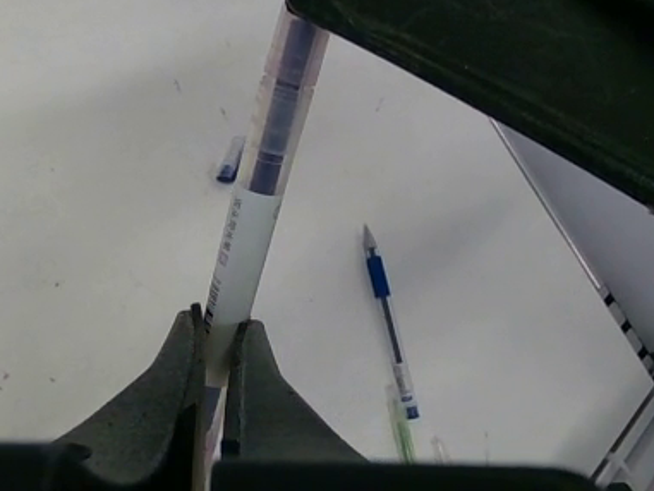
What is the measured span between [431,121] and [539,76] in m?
0.489

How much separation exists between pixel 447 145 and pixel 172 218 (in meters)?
0.276

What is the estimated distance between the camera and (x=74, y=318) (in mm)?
348

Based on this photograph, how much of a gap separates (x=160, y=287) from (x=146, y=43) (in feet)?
0.563

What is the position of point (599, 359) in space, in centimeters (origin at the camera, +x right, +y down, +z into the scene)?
(23.3, 9.8, 60.2)

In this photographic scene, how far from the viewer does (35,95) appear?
1.247ft

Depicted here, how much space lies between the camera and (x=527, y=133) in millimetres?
106

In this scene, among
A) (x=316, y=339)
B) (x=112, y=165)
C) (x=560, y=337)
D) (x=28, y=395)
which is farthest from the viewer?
(x=560, y=337)

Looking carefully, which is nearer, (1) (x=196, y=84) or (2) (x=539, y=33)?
(2) (x=539, y=33)

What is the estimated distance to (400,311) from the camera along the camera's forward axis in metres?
0.487

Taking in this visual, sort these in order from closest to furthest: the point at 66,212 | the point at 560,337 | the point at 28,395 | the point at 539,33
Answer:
the point at 539,33
the point at 28,395
the point at 66,212
the point at 560,337

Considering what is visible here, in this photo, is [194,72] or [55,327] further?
[194,72]

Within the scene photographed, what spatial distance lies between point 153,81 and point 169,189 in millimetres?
79

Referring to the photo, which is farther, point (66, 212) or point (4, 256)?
point (66, 212)

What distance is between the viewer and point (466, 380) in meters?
0.500

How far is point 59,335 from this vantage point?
13.36 inches

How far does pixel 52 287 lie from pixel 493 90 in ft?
0.978

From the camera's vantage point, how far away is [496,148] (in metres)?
0.627

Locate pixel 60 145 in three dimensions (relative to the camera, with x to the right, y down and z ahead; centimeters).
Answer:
(-15.5, -5.9, 37.9)

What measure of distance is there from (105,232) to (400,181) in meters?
0.248

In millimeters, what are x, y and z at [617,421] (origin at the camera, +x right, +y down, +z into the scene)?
(240, 147, 584)

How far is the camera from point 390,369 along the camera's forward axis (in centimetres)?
46.1

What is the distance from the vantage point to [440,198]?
0.557 m
